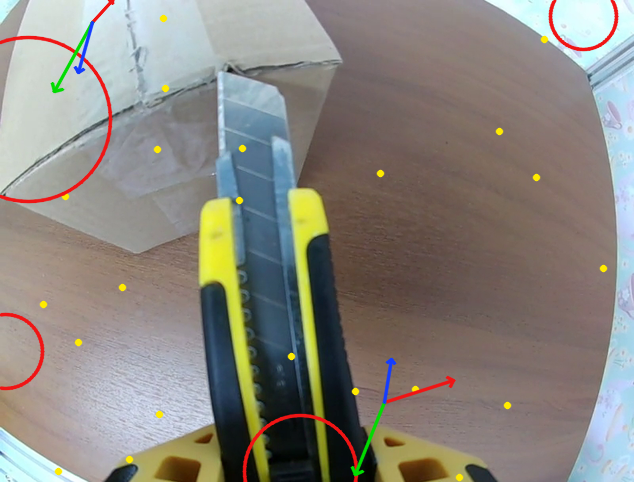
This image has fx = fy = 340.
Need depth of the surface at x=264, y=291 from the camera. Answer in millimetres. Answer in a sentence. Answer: The camera is separated from the surface at x=264, y=291 by 73 mm.
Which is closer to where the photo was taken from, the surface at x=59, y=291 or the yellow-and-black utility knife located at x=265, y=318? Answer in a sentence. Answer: Of the surface at x=59, y=291 and the yellow-and-black utility knife located at x=265, y=318, the camera is closer to the yellow-and-black utility knife located at x=265, y=318.
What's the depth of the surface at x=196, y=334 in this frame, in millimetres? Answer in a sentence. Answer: The surface at x=196, y=334 has a depth from the camera of 234 mm.
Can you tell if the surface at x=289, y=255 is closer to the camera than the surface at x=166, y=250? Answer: Yes.
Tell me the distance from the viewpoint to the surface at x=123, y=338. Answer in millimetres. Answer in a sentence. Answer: The distance between the lens and the surface at x=123, y=338 is 229 mm.
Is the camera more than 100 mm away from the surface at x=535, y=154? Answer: Yes.
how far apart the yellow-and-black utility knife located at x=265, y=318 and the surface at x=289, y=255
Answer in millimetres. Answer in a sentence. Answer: The actual distance between the yellow-and-black utility knife located at x=265, y=318 and the surface at x=289, y=255 is close to 15 mm.
